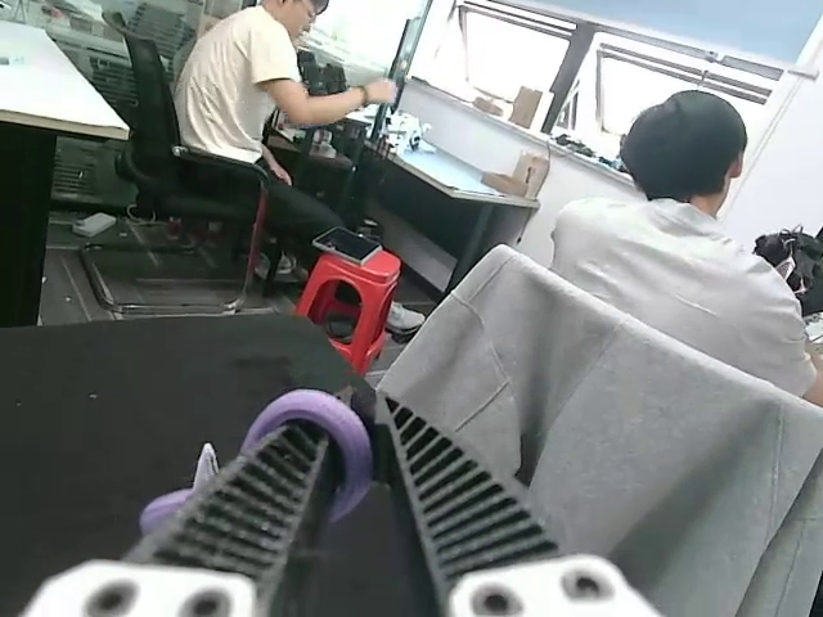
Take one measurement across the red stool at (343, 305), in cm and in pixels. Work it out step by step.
True size ≈ 29.6 cm
Edge pixels: (301, 296), (386, 315)
Size in the image = √((386 - 301)² + (315 - 296)²) = 87 px
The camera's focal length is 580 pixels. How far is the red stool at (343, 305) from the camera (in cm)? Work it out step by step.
Depth = focal length · true size / size in the image = 580 · 29.6 / 87 = 197.3 cm
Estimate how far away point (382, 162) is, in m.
2.65
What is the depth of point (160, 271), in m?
2.28
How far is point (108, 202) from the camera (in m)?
2.59
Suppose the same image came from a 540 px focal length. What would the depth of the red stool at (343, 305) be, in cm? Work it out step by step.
Depth = focal length · true size / size in the image = 540 · 29.6 / 87 = 183.7 cm
